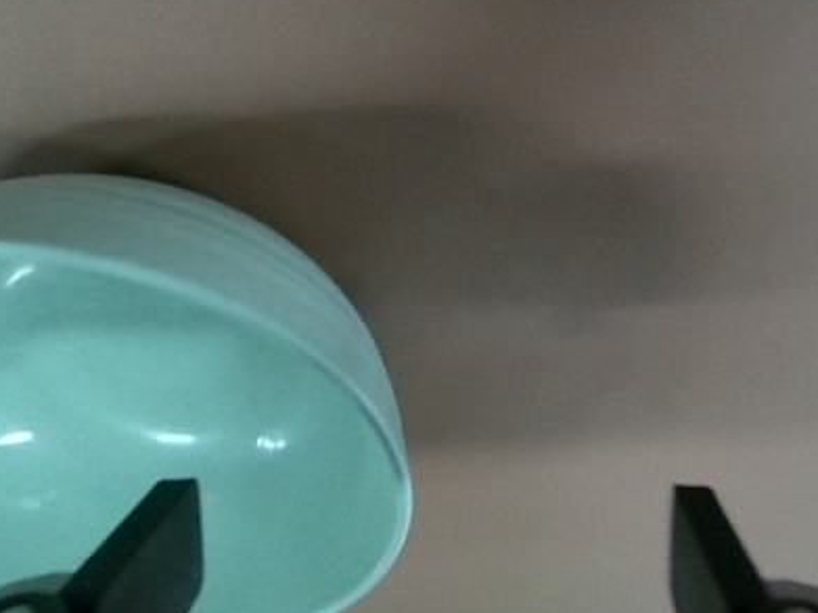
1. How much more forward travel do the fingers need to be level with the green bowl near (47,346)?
Roughly 0.051 m
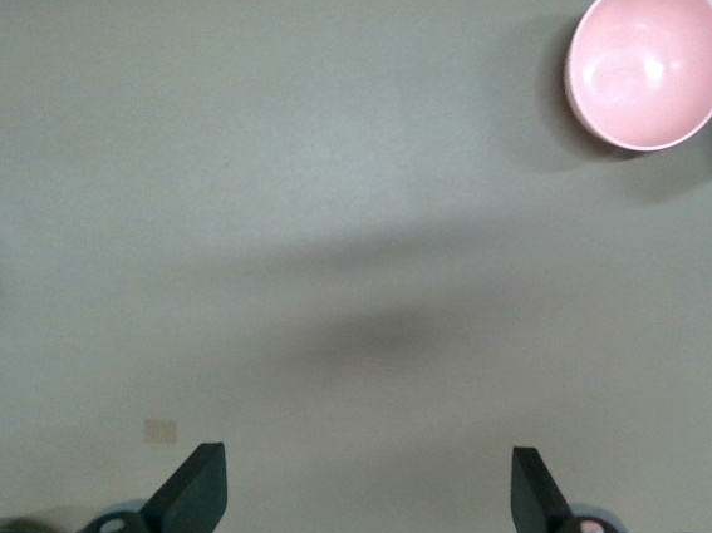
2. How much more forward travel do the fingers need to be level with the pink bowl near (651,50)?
Roughly 0.285 m
